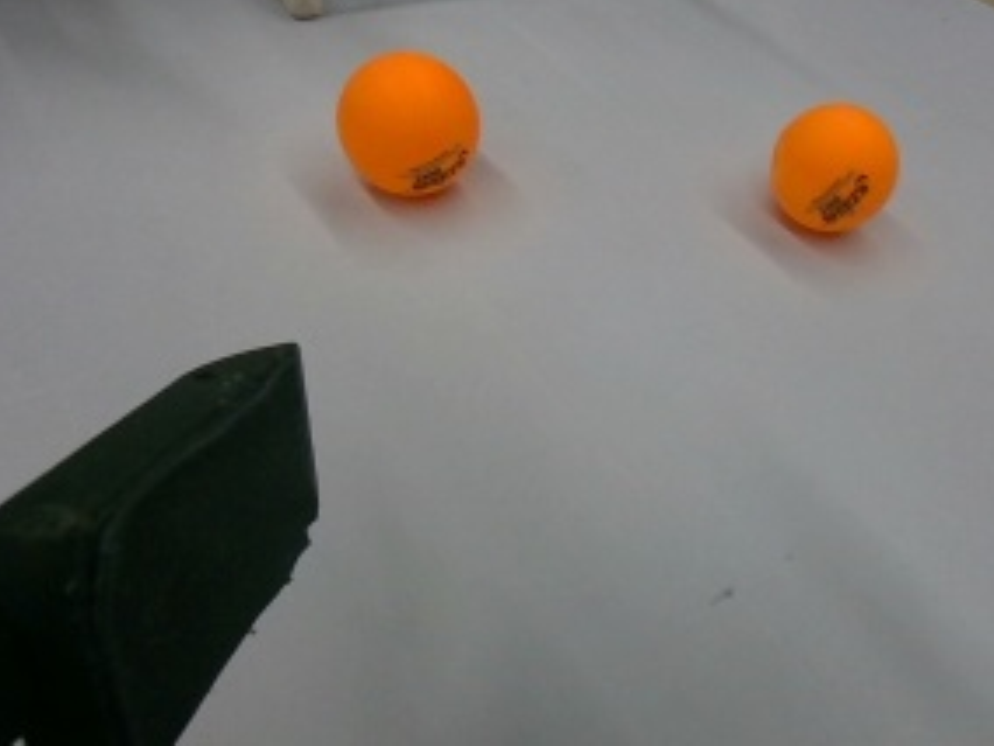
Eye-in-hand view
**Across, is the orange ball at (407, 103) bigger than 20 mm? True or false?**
true

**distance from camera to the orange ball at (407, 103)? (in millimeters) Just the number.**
205

